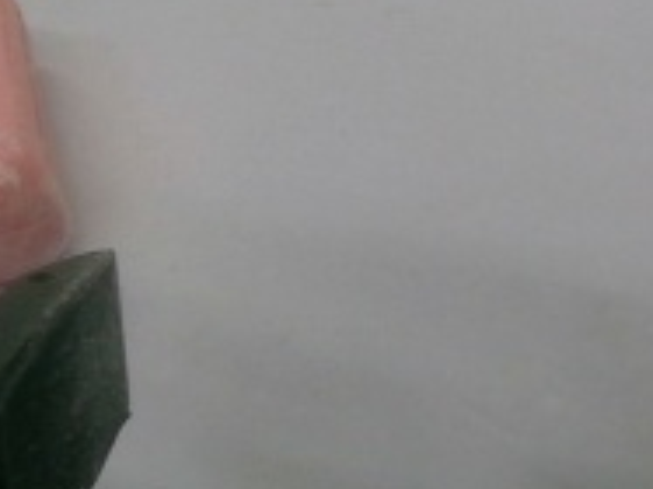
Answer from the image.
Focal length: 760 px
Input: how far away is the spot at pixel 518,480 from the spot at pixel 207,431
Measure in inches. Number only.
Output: 1.9
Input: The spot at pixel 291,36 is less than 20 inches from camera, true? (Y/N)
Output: Y.
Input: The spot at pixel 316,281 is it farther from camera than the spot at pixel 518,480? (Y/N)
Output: Y.
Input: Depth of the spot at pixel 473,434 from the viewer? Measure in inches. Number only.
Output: 4.7
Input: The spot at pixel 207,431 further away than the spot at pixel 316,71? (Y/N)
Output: N.
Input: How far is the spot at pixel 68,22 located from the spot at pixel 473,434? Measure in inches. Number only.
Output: 5.9
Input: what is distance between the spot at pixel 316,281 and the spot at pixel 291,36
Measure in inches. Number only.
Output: 3.1
